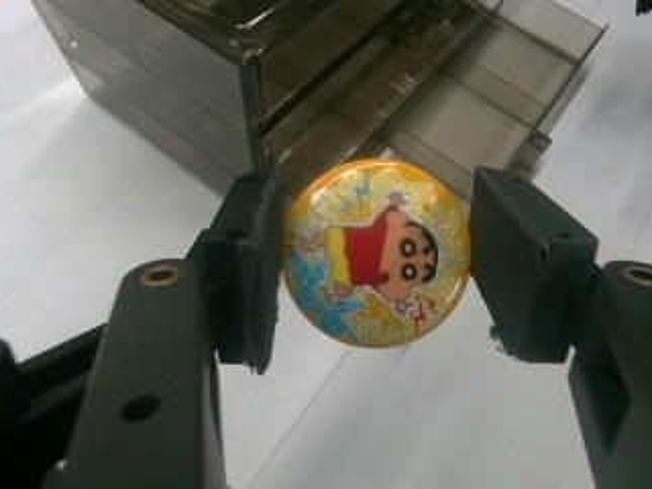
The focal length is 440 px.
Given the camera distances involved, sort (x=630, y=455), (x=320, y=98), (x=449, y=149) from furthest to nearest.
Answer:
(x=449, y=149) → (x=320, y=98) → (x=630, y=455)

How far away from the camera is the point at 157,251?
21.6cm

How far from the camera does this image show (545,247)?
0.228 feet

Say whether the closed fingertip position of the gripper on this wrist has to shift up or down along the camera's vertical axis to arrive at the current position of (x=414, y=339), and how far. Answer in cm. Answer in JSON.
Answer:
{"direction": "down", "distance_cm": 2.5}

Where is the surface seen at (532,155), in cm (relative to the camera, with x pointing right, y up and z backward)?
(11.2, 4.8, -23.4)

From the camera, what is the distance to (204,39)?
0.138 m

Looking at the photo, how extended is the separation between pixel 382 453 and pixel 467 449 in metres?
0.037

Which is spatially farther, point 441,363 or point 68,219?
point 68,219

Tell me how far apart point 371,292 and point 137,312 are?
0.045 metres

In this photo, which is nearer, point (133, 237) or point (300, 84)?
point (300, 84)

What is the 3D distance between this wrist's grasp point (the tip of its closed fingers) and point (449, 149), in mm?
165

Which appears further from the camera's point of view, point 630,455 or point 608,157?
point 608,157

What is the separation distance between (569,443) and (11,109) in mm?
327

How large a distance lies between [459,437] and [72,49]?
0.251 metres

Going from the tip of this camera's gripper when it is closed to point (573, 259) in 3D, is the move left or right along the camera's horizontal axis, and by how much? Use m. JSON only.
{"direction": "right", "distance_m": 0.030}

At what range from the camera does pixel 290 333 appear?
0.201m

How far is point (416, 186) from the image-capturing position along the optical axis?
90 millimetres

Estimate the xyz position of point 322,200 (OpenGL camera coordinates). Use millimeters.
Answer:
(0, 9, -92)

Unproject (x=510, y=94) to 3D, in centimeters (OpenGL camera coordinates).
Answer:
(11.7, 9.5, -27.4)

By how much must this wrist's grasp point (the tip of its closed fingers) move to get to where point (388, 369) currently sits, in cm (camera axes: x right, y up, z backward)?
(1.8, -6.0, -8.9)

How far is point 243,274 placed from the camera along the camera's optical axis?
7.3 centimetres

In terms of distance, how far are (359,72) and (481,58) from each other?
12.5cm

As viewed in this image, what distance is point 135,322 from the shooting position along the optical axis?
0.203ft

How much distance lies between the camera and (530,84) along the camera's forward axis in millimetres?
280

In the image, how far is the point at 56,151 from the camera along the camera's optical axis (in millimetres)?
239

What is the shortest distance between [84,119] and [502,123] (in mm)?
240

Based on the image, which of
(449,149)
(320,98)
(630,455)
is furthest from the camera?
(449,149)
